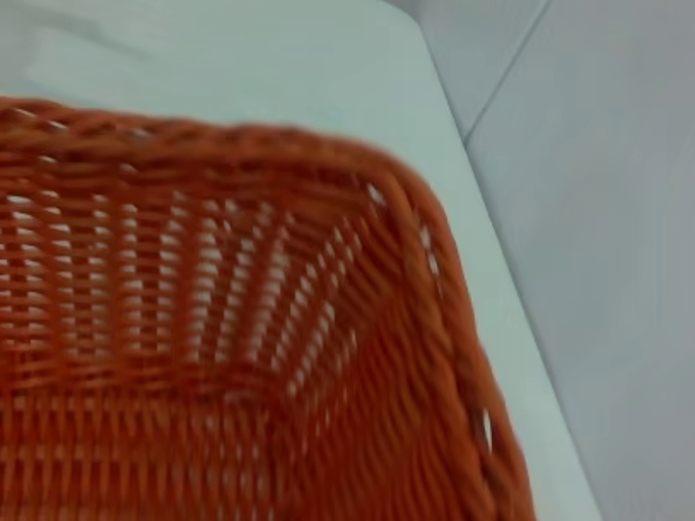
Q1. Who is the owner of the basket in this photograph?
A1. The photograph does not indicate who owns the basket.

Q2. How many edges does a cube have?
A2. Twelve edges.

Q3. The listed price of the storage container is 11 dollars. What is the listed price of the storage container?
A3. The listed price of the storage container is 11 dollars.

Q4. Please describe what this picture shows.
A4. The picture shows a close, slightly blurred view into a reddish-orange wicker basket resting on a pale surface, with a light grey area to the right.

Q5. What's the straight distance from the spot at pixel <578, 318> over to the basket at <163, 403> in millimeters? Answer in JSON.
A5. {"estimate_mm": 214}

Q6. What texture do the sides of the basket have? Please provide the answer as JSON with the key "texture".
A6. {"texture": "woven"}

